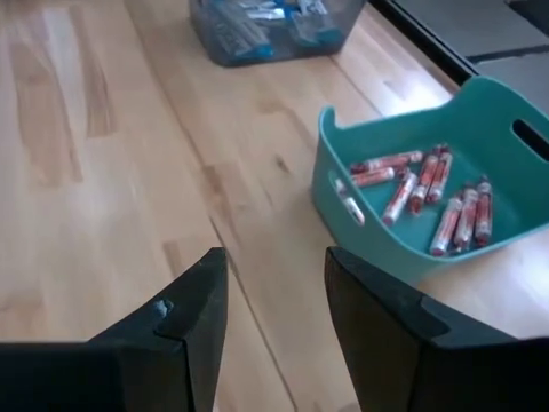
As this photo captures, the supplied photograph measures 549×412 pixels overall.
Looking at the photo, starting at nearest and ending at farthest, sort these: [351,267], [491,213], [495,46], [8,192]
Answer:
[351,267]
[8,192]
[491,213]
[495,46]

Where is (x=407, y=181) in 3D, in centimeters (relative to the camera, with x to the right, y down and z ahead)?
(12.0, -2.2, 34.5)

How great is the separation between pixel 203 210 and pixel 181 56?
0.214 metres

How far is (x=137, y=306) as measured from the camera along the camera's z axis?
25.5 centimetres

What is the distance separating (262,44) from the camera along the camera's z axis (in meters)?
0.421

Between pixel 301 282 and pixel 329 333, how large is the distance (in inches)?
1.66

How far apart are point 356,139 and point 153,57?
0.813 feet

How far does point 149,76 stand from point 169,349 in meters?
0.395

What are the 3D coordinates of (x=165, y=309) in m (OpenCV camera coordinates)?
(-0.020, 0.019, 0.067)

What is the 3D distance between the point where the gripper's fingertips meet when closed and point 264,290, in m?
0.175

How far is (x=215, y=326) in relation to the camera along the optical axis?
0.259ft

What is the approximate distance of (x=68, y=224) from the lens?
28.0cm

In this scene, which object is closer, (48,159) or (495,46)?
(48,159)

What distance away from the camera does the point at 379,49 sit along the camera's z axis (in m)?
0.494

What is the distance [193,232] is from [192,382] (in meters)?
0.240

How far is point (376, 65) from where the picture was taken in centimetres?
47.2

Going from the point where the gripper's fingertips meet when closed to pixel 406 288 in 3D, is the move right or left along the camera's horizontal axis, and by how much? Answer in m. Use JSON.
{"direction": "right", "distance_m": 0.024}

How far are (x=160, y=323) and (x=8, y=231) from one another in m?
0.274

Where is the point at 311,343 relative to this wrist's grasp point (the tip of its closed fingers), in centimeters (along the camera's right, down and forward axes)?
(2.2, 7.8, 15.2)

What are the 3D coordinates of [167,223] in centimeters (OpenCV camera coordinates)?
(-8.6, 1.4, 29.6)

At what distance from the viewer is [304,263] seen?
0.297 metres

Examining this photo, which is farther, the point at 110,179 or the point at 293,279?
the point at 110,179

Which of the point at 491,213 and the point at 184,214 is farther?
the point at 491,213

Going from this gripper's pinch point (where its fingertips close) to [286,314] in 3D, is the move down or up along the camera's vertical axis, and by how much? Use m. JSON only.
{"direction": "down", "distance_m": 0.060}

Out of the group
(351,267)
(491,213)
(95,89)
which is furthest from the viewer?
(95,89)

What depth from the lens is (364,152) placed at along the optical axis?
35.0 cm

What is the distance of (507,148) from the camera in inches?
13.87
